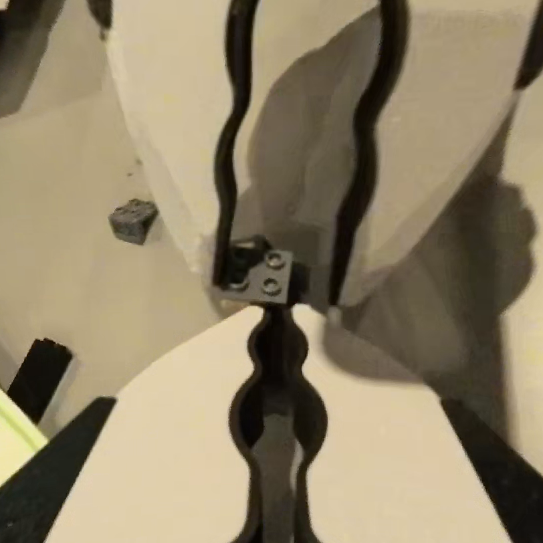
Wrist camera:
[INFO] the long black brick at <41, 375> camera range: 21.0 cm.
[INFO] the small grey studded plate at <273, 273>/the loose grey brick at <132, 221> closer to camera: The small grey studded plate.
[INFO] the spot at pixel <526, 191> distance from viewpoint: 17.4 cm.
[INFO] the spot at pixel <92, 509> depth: 7.1 cm.
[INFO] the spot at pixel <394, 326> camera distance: 17.0 cm.
